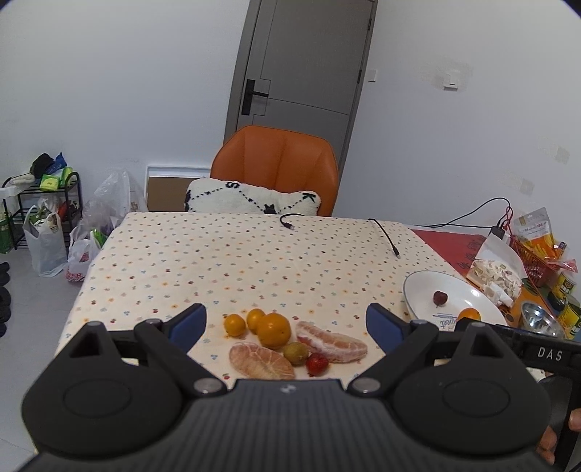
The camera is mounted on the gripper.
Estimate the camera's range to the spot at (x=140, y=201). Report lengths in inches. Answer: 58.9
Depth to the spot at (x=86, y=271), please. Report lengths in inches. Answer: 44.8
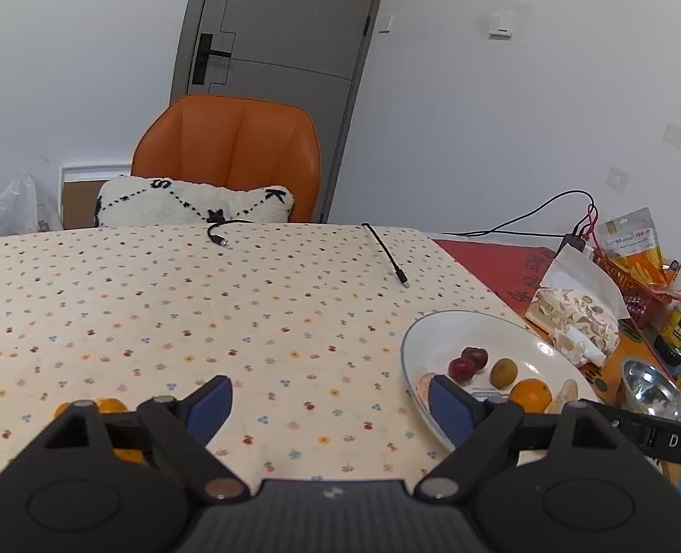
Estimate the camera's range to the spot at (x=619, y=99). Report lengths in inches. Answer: 25.4
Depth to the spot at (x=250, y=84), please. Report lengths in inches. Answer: 58.0
